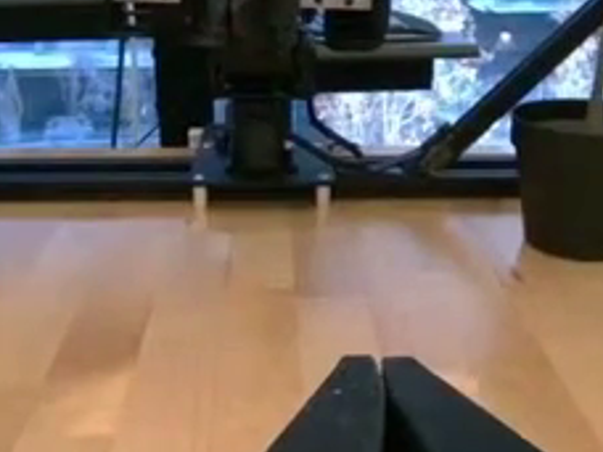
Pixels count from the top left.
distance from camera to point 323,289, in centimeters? 58.4 centimeters
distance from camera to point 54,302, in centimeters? 55.5 centimeters
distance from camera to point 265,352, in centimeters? 49.7 centimeters
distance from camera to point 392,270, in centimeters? 61.6 centimeters
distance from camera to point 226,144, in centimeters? 78.5 centimeters
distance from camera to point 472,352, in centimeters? 50.1 centimeters
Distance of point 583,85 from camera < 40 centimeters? no
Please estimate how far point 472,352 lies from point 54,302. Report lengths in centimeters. 26.8 centimeters
